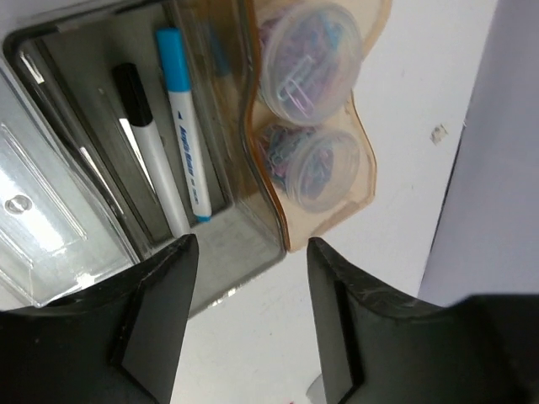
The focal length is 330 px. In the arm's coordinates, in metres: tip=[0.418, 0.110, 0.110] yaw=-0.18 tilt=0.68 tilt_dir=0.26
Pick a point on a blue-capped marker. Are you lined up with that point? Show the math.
Blue-capped marker: pixel (169, 37)
Spot straight below the gripper: (173, 166)
Offset right in the image ~ 0.007 m
Offset up in the image ~ 0.074 m
Image right, in the arm's axes = (cos(yaw), sin(yaw)) = (cos(-0.18), sin(-0.18)) = (0.984, -0.179)
Image up, in the arm's axes = (-sin(yaw), cos(yaw)) = (0.179, 0.984)
Move = offset right * image right + offset up * image up = 0.007 * (0.984, -0.179) + 0.074 * (0.179, 0.984) = (0.020, 0.072) m
New position = tip + move = (0.418, 0.110) + (0.020, 0.072) = (0.438, 0.182) m
Distance to move = sqrt(0.020**2 + 0.072**2) = 0.075 m
Lined up (within 0.02 m)? 0.075 >= 0.02, so no
